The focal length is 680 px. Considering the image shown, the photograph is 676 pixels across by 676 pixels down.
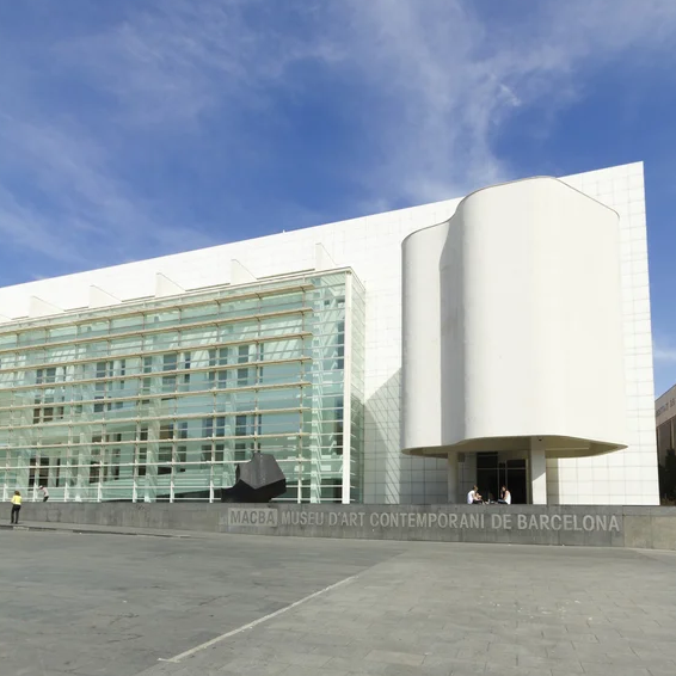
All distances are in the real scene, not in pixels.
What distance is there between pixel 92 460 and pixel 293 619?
34.2 meters

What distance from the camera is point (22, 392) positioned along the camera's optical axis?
4280 cm

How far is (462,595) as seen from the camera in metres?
10.2

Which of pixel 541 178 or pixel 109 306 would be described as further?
pixel 109 306

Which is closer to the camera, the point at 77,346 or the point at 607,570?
the point at 607,570

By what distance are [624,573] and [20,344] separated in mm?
40264

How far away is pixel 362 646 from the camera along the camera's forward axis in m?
6.92

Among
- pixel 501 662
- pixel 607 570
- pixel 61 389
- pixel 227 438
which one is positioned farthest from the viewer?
pixel 61 389

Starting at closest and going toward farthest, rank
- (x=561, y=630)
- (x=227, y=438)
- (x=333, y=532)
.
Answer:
1. (x=561, y=630)
2. (x=333, y=532)
3. (x=227, y=438)

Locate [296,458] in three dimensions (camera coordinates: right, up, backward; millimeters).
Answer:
(-2034, -5932, -33431)

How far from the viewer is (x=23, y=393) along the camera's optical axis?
4274 centimetres

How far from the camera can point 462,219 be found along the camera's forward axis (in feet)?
86.8

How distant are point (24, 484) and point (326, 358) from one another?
69.1 ft

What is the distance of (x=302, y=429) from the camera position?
3363 cm

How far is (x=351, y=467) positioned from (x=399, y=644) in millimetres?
27579

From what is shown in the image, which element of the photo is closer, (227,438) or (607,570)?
(607,570)

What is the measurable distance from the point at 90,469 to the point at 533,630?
118 ft

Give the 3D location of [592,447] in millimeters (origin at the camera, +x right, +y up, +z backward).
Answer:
(10523, -4510, -27796)

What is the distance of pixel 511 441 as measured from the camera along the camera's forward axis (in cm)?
2628

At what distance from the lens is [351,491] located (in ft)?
114

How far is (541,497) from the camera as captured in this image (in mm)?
25746

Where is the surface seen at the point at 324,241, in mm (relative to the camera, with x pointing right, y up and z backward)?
(-813, 5710, -40324)

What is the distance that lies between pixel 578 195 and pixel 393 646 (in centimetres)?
2253
